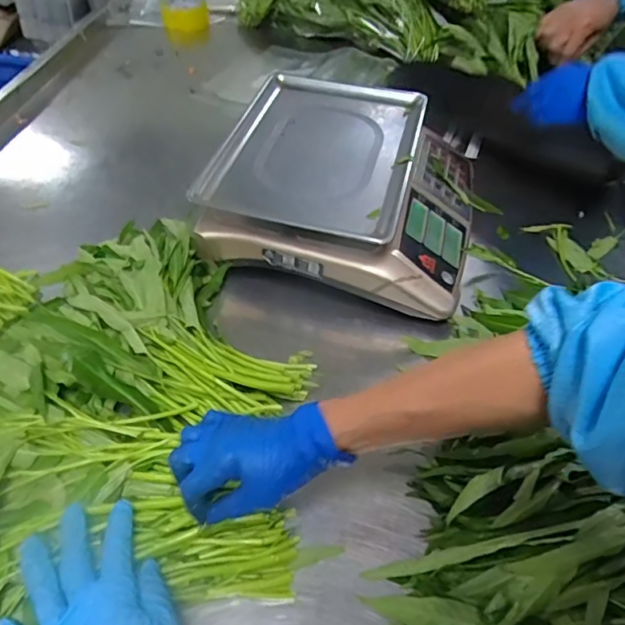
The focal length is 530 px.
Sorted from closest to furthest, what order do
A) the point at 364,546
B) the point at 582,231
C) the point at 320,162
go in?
the point at 364,546 → the point at 320,162 → the point at 582,231

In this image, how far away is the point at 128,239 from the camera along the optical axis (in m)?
0.66

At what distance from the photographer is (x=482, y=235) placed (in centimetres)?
75.3

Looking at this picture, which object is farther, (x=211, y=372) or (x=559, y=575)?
(x=211, y=372)

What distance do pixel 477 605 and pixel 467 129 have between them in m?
0.72

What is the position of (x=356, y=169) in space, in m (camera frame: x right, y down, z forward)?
(0.057, -0.182, 0.669)

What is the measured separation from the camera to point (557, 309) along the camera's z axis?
1.104 ft

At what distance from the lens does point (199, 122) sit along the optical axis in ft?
3.02

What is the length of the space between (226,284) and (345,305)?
0.16 metres

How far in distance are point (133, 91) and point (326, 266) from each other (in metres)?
0.58

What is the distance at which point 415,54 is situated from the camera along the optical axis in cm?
102.1

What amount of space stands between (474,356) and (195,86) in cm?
82.0

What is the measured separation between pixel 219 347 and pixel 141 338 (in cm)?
8.0

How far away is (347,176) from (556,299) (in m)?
0.37

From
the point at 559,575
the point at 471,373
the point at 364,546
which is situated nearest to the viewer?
the point at 471,373

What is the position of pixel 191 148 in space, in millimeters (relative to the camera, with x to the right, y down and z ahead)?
(-202, -274, 881)

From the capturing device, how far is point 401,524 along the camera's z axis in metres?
0.49

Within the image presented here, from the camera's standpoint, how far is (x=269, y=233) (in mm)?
639

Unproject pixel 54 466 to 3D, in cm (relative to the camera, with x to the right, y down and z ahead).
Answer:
(-22.9, 13.7, 46.8)

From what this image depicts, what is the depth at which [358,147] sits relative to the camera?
2.294 feet

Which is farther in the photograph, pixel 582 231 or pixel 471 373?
pixel 582 231

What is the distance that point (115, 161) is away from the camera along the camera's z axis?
0.85 m

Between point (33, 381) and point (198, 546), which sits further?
point (33, 381)
